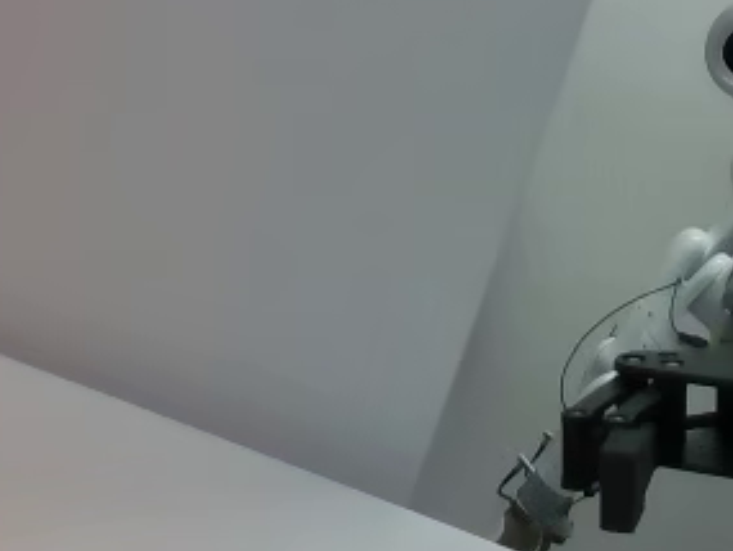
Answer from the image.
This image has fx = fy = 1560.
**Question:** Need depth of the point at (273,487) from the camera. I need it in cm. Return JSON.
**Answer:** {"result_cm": 76.8}

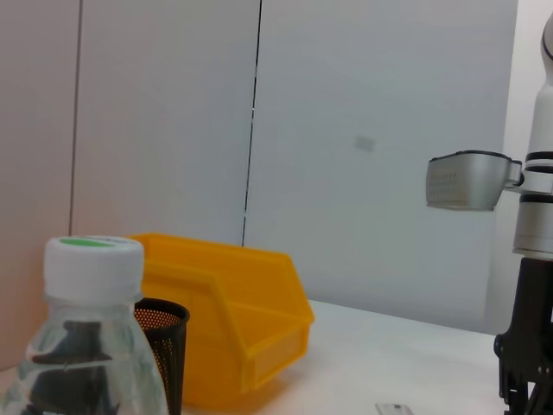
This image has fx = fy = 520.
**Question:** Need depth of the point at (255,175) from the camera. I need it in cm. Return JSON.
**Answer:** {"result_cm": 89.1}

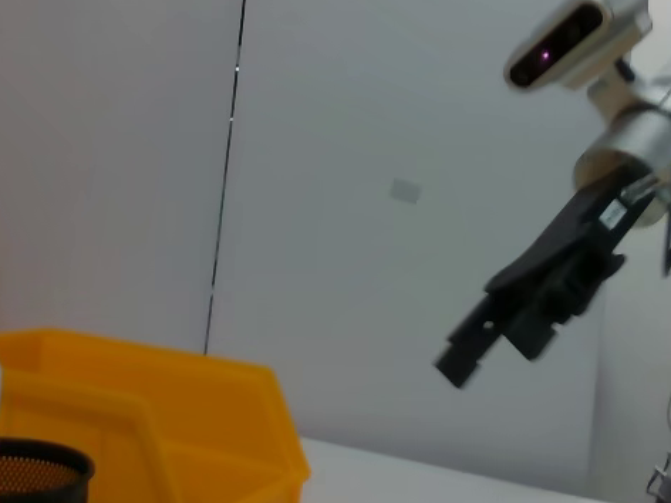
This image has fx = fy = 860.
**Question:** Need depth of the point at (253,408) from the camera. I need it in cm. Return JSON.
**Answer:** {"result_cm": 54.2}

